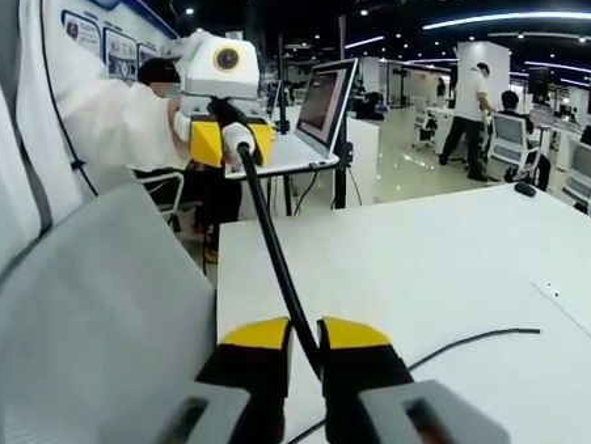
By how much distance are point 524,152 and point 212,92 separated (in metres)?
2.79

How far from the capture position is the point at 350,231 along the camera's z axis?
625mm

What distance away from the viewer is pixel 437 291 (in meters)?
0.42

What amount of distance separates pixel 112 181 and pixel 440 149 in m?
4.45

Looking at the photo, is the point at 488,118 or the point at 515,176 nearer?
the point at 515,176

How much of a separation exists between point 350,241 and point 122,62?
2.91m

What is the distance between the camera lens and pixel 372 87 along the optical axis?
508.1cm

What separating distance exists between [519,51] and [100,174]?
711.3 cm

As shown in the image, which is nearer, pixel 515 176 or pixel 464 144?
pixel 515 176

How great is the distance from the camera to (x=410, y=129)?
15.513 ft

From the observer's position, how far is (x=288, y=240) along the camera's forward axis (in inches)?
23.80

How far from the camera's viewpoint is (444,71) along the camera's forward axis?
179.36 inches

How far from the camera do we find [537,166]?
83.49 inches

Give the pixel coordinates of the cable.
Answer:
(271,232)

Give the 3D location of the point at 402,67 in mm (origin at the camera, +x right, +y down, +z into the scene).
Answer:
(2236, -3202, 4786)

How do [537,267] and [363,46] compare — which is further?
[363,46]

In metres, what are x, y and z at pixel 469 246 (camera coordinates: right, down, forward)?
(0.389, 0.064, 0.530)

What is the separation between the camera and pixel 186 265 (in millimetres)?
416
